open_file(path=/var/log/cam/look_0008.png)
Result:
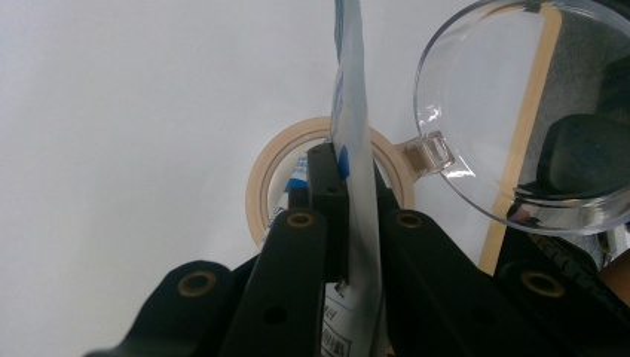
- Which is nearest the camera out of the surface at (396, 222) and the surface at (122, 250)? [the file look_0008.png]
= surface at (396, 222)
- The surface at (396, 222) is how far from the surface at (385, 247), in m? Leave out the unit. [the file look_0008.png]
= 0.007
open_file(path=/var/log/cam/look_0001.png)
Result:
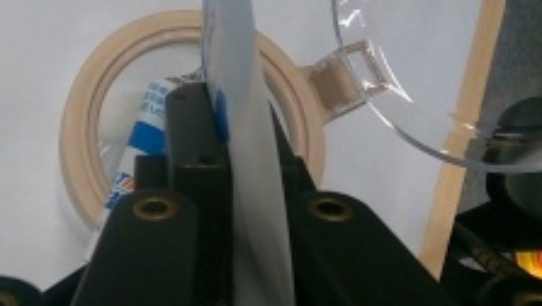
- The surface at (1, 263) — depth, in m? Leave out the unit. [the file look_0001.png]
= 0.206
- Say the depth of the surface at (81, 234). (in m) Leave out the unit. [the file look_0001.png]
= 0.222
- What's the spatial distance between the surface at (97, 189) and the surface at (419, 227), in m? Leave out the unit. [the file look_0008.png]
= 0.228
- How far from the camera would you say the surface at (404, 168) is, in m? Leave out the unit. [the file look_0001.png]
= 0.299
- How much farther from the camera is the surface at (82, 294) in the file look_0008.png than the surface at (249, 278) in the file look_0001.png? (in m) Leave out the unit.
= 0.133
